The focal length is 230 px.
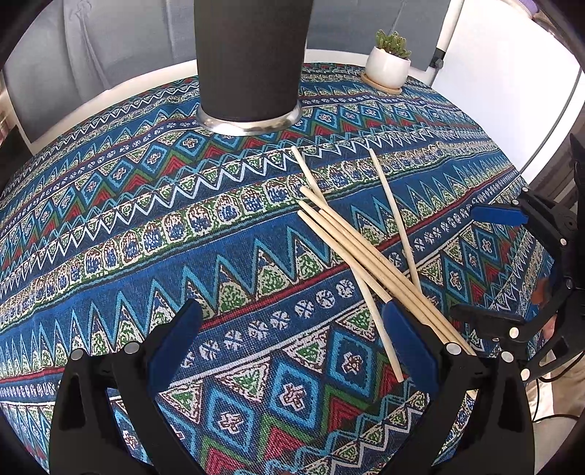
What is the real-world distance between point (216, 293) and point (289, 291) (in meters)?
0.041

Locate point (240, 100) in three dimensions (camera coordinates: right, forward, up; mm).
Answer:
(-45, 167, 120)

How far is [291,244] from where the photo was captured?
14.1 cm

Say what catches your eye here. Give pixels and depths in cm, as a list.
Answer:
- succulent (389,63): 26.4 cm
- round table (146,204): 14.4 cm

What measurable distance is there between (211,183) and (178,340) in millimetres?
116

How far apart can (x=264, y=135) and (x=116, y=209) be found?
147 millimetres

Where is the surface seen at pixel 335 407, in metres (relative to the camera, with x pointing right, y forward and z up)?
(0.023, 0.095, -0.092)

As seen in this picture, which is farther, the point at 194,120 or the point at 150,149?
the point at 194,120

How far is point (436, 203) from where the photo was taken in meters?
0.180

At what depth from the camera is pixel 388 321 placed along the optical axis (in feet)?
0.331

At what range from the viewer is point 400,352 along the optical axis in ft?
0.277

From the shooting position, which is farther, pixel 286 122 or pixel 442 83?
pixel 442 83

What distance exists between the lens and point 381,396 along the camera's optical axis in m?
0.099

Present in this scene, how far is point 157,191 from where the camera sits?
0.150 metres

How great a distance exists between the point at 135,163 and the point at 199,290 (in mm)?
141

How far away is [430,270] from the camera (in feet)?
0.473

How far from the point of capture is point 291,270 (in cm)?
13.3

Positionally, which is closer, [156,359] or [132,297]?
[156,359]
